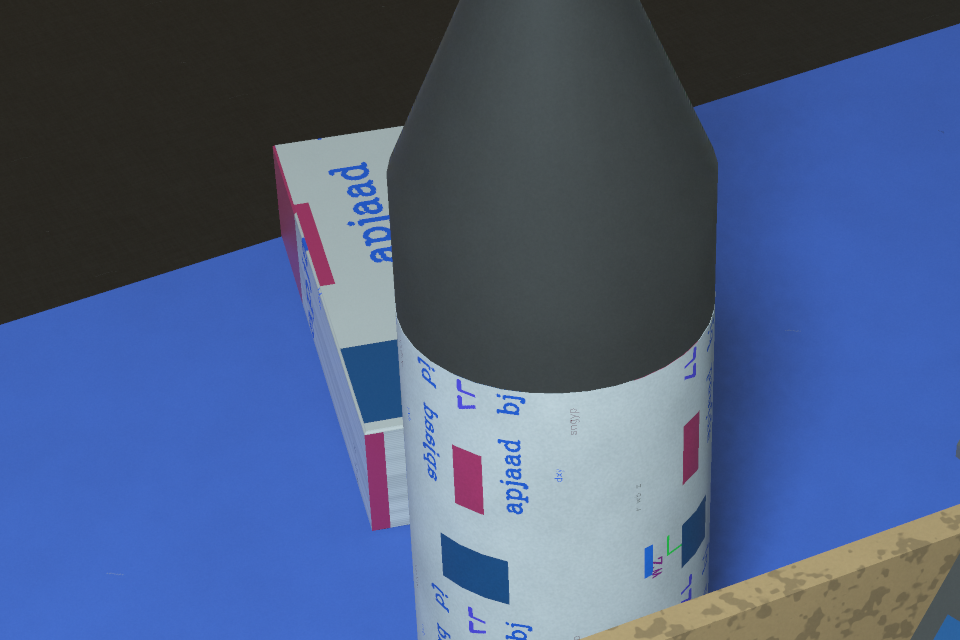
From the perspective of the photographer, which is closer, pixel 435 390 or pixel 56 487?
pixel 435 390

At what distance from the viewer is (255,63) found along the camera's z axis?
2.351 metres

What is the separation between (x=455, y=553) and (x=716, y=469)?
0.620ft

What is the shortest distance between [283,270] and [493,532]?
11.72 inches

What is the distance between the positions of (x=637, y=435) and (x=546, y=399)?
2.6 cm

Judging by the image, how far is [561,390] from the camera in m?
0.554

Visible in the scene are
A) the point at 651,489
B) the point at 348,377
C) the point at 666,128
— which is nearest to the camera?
the point at 666,128

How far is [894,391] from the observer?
0.795m

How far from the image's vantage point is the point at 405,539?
74.5 centimetres

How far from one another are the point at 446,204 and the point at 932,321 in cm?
32.8

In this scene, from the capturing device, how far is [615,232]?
534mm

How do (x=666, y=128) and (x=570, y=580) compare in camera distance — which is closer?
(x=666, y=128)

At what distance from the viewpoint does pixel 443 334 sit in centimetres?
55.7

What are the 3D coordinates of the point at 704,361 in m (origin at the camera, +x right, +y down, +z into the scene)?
(0.053, 0.010, 0.577)

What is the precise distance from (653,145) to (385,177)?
0.310m

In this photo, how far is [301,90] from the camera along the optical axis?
2.307 meters

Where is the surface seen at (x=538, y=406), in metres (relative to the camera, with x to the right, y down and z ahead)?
(0.013, 0.020, 0.557)

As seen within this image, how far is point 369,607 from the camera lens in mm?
721

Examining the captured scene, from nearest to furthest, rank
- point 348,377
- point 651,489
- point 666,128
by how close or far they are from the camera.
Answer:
point 666,128
point 651,489
point 348,377

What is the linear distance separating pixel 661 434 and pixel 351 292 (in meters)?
0.231

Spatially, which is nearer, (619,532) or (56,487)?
(619,532)

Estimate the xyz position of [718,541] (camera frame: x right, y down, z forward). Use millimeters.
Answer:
(72, 66, 739)

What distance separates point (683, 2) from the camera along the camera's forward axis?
7.938 feet
